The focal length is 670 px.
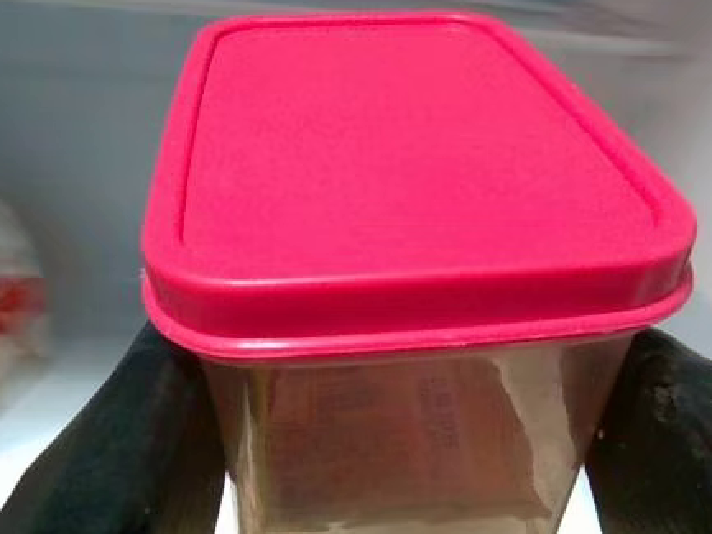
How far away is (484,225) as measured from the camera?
0.243ft

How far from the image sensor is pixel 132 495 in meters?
0.060

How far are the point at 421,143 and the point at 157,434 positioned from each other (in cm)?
5.3

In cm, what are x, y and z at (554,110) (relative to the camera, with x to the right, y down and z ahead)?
(3.0, -2.4, 10.2)

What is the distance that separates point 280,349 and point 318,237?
0.043 ft

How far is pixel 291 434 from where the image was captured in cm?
8.2

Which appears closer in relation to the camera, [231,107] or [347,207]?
[347,207]

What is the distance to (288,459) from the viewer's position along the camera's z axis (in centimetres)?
8.5

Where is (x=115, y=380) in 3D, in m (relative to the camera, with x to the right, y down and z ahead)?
(-0.027, 0.013, 0.074)

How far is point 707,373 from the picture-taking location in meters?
0.075

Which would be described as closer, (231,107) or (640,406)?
(640,406)

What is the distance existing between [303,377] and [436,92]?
2.21 inches

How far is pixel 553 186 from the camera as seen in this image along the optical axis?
8.2 cm

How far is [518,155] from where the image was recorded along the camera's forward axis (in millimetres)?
90

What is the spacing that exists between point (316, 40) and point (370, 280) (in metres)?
0.077

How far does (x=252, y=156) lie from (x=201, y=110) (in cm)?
1.8

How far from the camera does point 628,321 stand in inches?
2.75

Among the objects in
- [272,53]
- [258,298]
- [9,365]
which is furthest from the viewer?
[9,365]

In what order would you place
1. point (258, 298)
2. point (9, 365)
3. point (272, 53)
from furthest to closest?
point (9, 365)
point (272, 53)
point (258, 298)

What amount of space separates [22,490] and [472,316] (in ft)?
0.153

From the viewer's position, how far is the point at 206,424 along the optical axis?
7.9 centimetres

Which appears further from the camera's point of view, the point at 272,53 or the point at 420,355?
the point at 272,53

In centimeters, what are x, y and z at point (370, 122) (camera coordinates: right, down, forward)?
(0.2, -2.2, 10.0)
